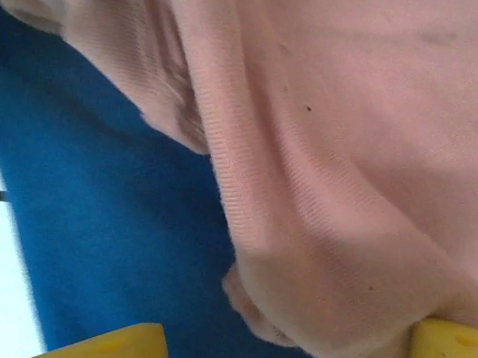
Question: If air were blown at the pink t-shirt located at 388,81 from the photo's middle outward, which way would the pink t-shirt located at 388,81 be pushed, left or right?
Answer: right

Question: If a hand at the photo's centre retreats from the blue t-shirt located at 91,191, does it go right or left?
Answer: right

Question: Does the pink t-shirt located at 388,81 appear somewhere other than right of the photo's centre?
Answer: no

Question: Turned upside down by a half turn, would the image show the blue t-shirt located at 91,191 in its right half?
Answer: yes

